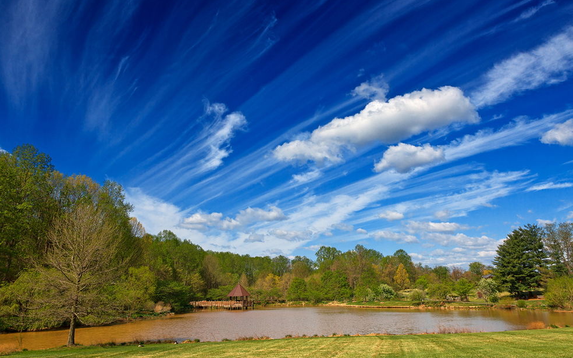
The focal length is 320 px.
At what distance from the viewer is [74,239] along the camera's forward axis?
53.8 ft

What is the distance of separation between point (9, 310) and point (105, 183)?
18.7 metres

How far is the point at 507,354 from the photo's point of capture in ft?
30.8

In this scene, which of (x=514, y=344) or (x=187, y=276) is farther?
(x=187, y=276)

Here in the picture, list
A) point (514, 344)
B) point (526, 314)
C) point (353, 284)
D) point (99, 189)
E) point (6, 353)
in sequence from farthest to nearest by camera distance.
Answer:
point (353, 284) > point (99, 189) > point (526, 314) > point (6, 353) > point (514, 344)

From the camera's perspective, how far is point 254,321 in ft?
114

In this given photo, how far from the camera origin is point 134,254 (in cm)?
4149

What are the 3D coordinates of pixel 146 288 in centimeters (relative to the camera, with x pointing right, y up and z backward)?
(-1690, -1322, -3907)

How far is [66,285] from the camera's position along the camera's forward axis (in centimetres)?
1635

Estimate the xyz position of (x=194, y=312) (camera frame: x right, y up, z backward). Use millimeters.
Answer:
(-15187, -21919, -53197)

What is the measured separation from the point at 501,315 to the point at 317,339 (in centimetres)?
2685

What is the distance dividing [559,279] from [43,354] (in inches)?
1795

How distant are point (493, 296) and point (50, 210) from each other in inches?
2111

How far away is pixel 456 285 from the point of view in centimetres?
5187

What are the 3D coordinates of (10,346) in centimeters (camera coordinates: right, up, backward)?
(-1362, -827, -1602)

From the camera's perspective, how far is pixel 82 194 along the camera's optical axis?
34.9 meters

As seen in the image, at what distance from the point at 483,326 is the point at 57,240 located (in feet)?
93.4

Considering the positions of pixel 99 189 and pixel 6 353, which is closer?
pixel 6 353

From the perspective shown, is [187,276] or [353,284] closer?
[187,276]

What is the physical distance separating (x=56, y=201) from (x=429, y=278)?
232 ft

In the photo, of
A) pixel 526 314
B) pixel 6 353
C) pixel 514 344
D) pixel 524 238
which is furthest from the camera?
pixel 524 238

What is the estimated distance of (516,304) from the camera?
125ft

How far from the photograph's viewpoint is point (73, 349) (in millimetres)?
14438
